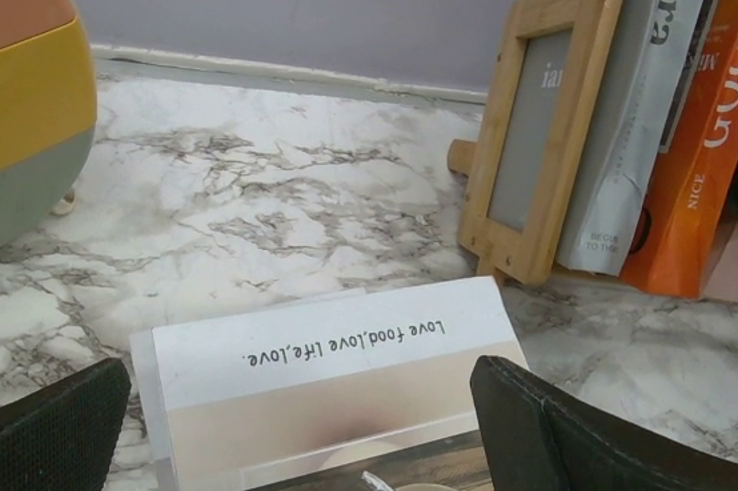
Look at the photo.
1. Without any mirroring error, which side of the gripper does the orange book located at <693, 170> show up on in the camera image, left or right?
right
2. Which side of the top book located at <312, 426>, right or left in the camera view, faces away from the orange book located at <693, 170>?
left
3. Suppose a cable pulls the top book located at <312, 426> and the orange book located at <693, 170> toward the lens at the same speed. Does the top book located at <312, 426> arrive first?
yes
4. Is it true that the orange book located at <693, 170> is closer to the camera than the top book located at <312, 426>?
no
